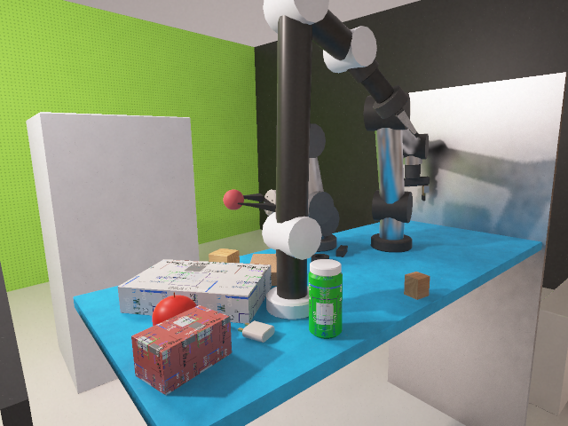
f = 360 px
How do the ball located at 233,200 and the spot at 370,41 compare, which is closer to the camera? spot at 370,41
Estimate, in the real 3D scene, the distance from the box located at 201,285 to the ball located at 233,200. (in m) 0.320
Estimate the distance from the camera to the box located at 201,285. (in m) 0.769
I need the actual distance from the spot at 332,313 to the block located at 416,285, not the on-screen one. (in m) 0.271
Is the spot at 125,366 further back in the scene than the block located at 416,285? No.
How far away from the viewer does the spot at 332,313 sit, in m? 0.649
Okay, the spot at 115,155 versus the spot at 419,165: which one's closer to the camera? spot at 419,165
